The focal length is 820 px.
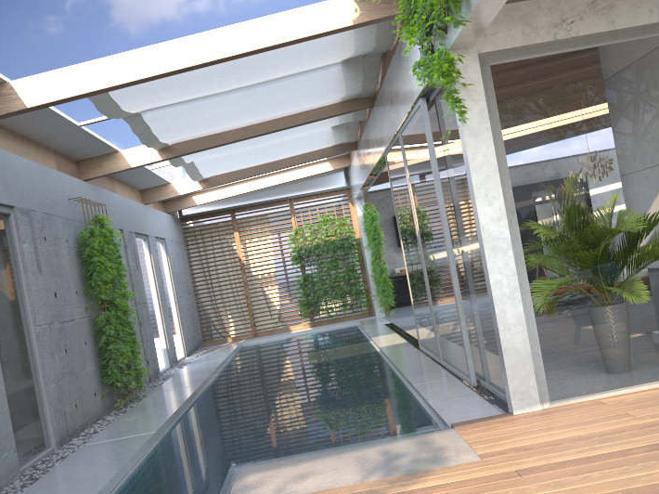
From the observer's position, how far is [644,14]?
20.0 feet

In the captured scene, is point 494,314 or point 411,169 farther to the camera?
point 411,169

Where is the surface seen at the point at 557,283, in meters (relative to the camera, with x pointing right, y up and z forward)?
(1.69, -0.27, 6.08)

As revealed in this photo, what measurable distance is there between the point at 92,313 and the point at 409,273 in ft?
13.5

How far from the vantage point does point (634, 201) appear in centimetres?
612

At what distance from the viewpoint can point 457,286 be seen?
25.0 feet

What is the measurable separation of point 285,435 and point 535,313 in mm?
2518

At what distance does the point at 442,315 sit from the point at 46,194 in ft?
15.3

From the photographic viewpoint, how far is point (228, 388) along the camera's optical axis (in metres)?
11.2

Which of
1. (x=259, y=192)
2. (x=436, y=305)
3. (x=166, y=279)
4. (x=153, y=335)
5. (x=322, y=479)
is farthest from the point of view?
(x=259, y=192)

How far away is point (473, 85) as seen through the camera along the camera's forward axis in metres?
5.98

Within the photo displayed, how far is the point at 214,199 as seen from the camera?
59.4 ft

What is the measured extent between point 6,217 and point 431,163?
4218 mm

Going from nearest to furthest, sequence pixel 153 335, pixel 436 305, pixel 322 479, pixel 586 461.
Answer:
pixel 586 461 < pixel 322 479 < pixel 436 305 < pixel 153 335

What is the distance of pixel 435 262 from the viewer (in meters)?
8.51

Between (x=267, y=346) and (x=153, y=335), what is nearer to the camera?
(x=153, y=335)

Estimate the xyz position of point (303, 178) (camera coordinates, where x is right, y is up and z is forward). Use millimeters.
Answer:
(-624, 1609, 19533)

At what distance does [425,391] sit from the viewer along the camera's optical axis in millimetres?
7849

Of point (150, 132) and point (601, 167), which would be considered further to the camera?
point (150, 132)

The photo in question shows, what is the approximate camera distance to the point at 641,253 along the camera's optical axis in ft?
20.0

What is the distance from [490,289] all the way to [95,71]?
3.93 m

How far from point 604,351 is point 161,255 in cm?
1169

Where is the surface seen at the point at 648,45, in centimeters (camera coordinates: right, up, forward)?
(237, 149, 615)
